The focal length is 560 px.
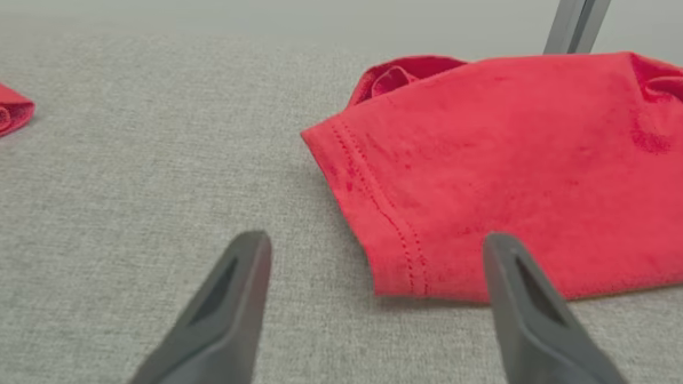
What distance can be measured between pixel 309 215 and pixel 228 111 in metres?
0.092

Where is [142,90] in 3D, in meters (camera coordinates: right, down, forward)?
(-0.102, -0.052, 0.301)

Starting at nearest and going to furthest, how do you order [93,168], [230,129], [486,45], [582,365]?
[582,365]
[93,168]
[230,129]
[486,45]

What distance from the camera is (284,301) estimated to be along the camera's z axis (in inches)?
7.41

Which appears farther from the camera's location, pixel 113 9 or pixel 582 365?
pixel 113 9

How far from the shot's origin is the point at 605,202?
0.210 meters

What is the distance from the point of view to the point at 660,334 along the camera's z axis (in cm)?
18.3

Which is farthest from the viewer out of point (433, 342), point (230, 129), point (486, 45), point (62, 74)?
point (486, 45)

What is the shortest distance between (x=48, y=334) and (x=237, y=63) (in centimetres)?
20.8

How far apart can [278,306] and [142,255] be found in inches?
2.11

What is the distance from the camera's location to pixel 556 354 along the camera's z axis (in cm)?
7.2

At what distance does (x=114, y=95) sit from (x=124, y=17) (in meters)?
0.469

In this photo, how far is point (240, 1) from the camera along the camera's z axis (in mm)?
679

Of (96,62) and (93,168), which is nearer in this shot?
(93,168)

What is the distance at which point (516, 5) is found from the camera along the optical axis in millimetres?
647

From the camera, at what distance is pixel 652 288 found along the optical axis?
0.654ft

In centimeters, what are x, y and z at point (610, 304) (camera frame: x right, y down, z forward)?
(9.8, 4.1, 19.3)

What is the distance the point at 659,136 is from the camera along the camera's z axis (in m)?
0.229

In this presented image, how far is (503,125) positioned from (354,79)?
138 millimetres

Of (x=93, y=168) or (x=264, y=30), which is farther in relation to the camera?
(x=264, y=30)

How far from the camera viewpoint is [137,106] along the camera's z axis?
288 millimetres

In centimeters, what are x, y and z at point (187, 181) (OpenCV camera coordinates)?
(-6.3, -0.4, 23.8)

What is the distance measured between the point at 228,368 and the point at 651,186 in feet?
0.649
